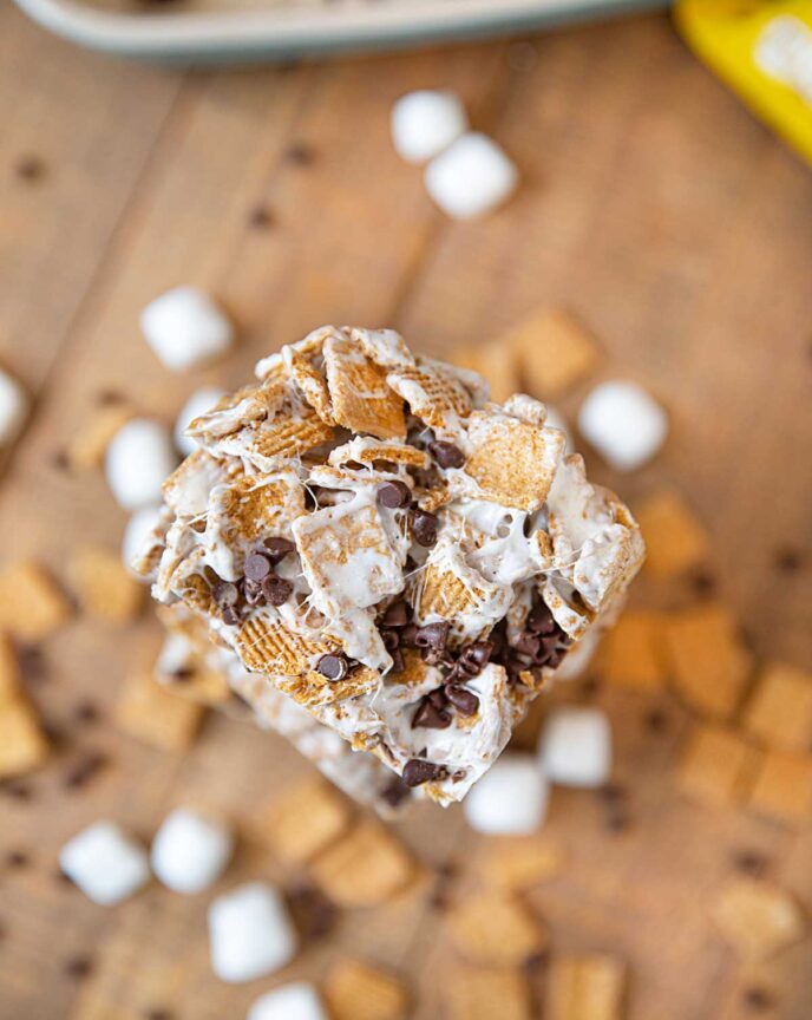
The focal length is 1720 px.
A gripper closing on the mini marshmallow at [249, 933] needs an opening of about 1 centimeter.
The nearer to the camera, of the s'mores cereal bar at [386, 556] and the mini marshmallow at [249, 933], is the s'mores cereal bar.
